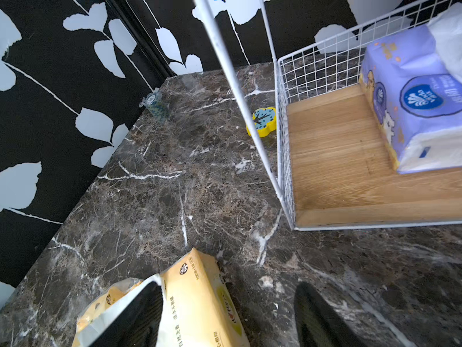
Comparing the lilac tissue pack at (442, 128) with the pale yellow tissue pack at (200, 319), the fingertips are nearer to the pale yellow tissue pack.
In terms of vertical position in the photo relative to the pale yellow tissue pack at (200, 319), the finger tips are further up.
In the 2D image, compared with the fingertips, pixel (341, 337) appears lower.
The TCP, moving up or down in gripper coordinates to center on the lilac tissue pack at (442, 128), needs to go 54 mm up.
